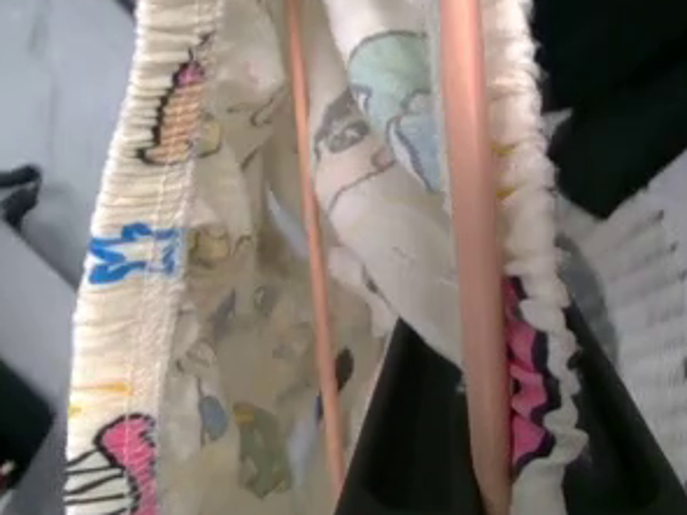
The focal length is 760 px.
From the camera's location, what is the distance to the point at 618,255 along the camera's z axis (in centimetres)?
91.7

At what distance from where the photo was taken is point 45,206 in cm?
108.4

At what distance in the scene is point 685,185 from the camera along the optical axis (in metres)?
1.439

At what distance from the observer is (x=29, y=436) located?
0.790 m

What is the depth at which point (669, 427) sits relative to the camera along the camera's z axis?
829 mm

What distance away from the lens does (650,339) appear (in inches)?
34.67

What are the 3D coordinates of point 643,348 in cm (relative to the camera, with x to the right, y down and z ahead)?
(37.2, 11.3, 89.5)

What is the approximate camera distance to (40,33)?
1141 millimetres

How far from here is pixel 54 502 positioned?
76.9cm

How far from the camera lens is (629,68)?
20.16 inches
